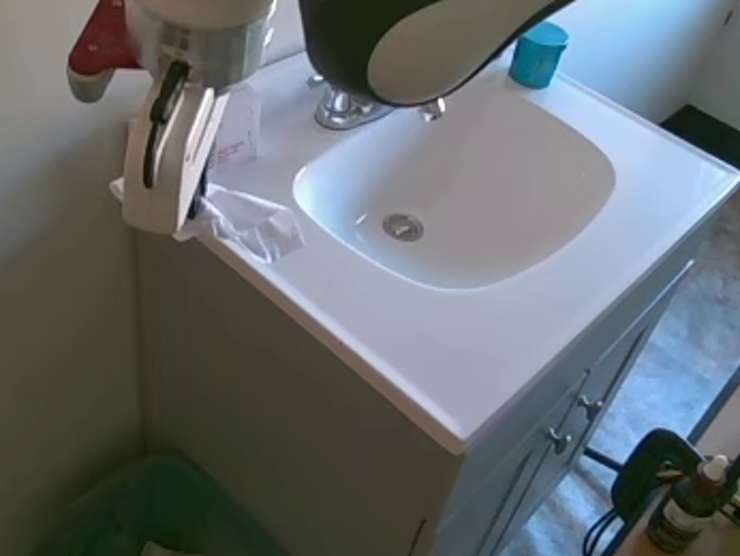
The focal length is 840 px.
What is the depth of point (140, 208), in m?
0.516
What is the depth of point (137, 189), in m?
0.505
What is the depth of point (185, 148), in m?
0.492
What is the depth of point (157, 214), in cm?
51.8
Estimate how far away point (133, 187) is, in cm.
50.4
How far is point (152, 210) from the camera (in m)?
0.516
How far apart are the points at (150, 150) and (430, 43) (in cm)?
17.1
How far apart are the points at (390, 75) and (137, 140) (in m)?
0.163
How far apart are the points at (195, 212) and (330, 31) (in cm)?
29.2
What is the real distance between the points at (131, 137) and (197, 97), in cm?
5.0
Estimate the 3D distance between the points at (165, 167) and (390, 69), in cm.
15.8
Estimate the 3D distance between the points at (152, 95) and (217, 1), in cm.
7.6
